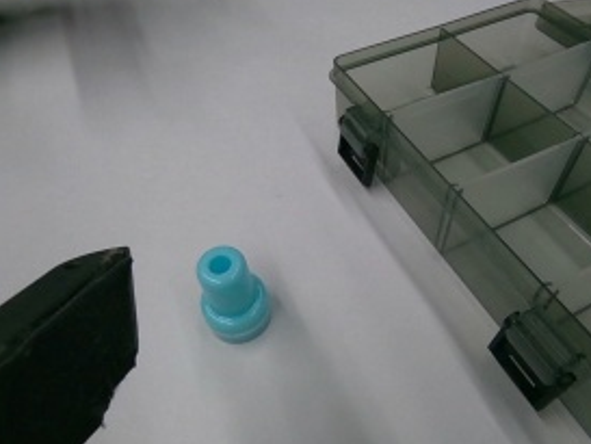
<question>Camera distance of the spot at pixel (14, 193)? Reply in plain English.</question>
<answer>In this image, the depth of the spot at pixel (14, 193) is roughly 25.3 centimeters.</answer>
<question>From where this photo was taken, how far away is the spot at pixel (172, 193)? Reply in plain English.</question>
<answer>The spot at pixel (172, 193) is at a depth of 24.2 centimeters.</answer>
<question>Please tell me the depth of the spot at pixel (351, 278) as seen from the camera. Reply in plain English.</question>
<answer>The distance between the lens and the spot at pixel (351, 278) is 20.1 centimeters.</answer>
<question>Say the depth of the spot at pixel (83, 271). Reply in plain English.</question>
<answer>The spot at pixel (83, 271) sits 7.6 centimeters from the camera.</answer>
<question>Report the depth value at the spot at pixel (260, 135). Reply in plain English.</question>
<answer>Along the camera's viewing axis, the spot at pixel (260, 135) is 26.3 centimeters out.</answer>
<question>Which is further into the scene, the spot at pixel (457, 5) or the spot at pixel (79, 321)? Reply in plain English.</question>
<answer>Given the spot at pixel (457, 5) and the spot at pixel (79, 321), the farther one from the lens is the spot at pixel (457, 5).</answer>
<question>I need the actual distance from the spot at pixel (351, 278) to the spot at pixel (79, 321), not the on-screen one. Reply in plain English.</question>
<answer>The spot at pixel (351, 278) and the spot at pixel (79, 321) sit about 14.3 centimeters from each other.</answer>
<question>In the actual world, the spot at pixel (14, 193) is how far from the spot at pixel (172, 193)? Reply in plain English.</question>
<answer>Measured in 3D, the distance from the spot at pixel (14, 193) to the spot at pixel (172, 193) is 8.6 centimeters.</answer>
